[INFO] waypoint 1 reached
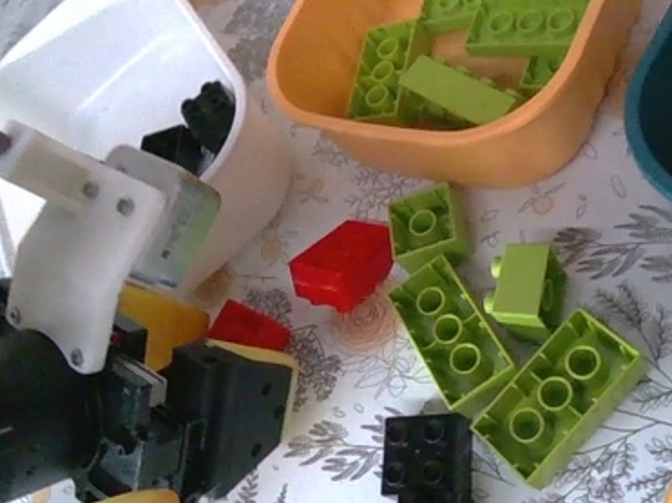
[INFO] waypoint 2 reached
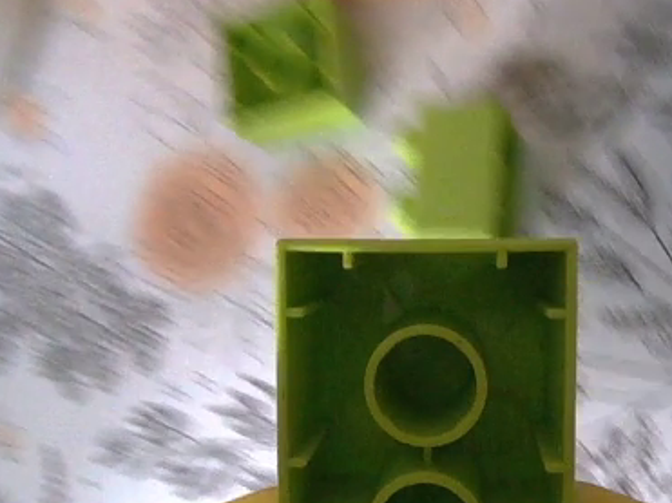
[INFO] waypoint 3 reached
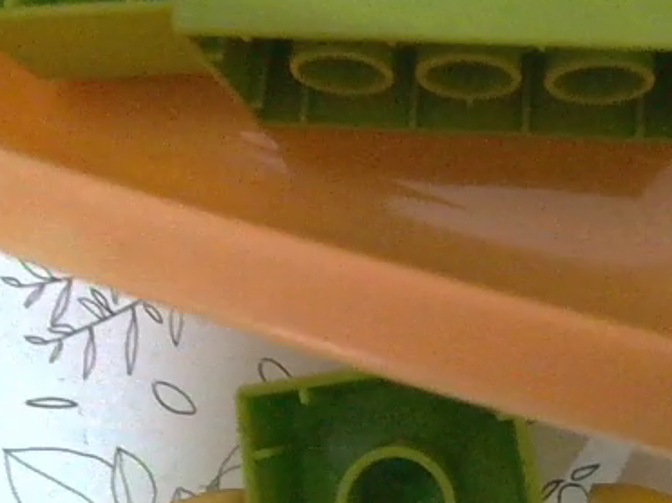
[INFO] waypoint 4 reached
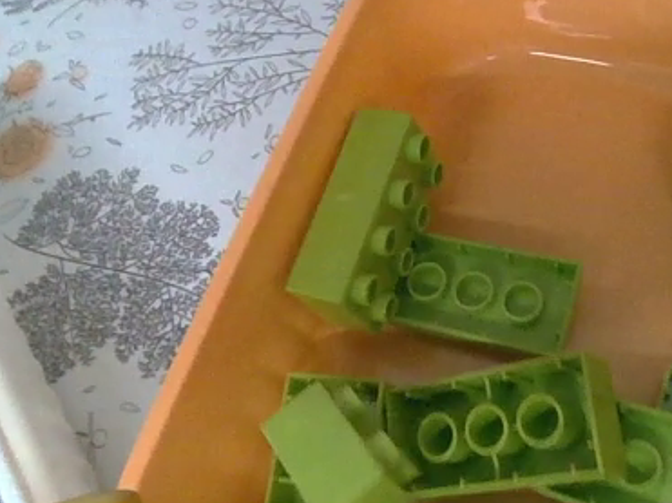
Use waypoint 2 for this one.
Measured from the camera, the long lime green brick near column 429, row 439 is 7.7 centimeters away.
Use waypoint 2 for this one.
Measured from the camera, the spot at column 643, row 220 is 16.5 centimeters away.
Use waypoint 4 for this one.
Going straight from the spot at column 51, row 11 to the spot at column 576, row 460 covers 32.0 centimeters.
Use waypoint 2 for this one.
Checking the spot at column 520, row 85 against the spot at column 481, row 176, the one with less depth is the spot at column 481, row 176.
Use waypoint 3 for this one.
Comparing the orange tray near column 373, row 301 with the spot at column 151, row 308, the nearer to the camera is the orange tray near column 373, row 301.
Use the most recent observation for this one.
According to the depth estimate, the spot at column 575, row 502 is 18.3 centimeters from the camera.
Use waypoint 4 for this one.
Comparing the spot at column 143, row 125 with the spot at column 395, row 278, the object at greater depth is the spot at column 143, row 125.
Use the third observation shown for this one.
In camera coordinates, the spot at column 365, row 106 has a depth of 10.1 centimeters.
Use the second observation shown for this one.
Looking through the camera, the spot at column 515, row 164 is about 17.2 centimeters away.
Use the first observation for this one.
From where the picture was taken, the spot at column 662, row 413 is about 25.5 centimeters away.
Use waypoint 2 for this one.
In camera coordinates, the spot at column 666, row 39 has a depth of 16.8 centimeters.
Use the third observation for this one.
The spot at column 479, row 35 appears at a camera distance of 7.1 centimeters.
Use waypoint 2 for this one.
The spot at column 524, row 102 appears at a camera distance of 18.1 centimeters.
